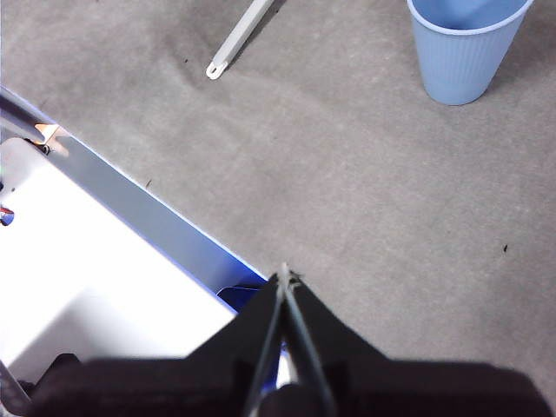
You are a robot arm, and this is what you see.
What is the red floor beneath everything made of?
The floor is grey, not red.
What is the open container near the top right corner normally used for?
It is normally used for holding things, such as rubbish or small items.
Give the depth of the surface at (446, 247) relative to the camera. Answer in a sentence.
Its depth is about 32.3 centimetres.
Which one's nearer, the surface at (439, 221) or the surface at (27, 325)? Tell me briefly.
Looks like the surface at (439, 221).
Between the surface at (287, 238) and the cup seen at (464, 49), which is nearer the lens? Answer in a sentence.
It looks like the cup seen at (464, 49) is nearer.
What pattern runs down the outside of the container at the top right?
Ridges
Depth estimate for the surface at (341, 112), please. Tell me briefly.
38.9 centimetres or so.
